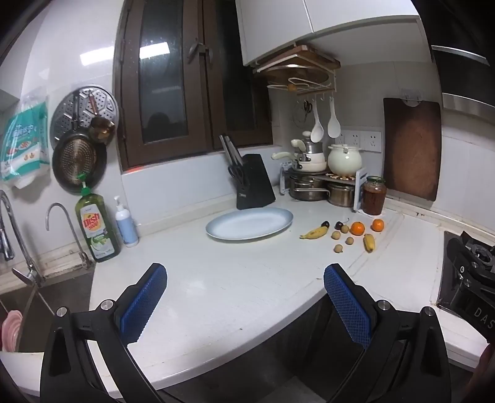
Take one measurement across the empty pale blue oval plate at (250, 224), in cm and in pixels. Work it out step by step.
Physical size ≈ 30.5 cm
Edge pixels: (205, 229), (292, 219)
Size in pixels = √((292 − 205)² + (229 − 219)²) = 88 px
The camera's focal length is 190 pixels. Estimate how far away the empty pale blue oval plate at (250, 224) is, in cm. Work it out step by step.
Depth = focal length × physical size / size in pixels = 190 × 30.5 / 88 = 65.9 cm
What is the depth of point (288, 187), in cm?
96.6
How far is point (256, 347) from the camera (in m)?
0.292
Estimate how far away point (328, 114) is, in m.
0.735
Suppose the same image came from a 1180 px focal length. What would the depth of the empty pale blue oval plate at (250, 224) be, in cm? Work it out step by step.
Depth = focal length × physical size / size in pixels = 1180 × 30.5 / 88 = 409.0 cm
